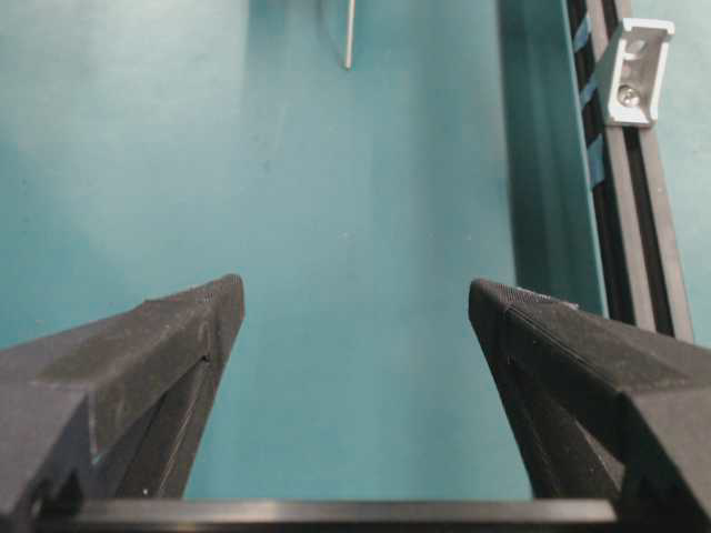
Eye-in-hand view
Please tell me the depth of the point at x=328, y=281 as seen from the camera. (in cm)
27cm
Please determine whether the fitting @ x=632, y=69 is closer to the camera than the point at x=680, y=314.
no
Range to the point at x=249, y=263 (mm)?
270mm
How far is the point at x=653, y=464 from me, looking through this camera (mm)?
87mm
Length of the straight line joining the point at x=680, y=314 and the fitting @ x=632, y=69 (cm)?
10cm
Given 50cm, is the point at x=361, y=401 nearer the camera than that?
yes
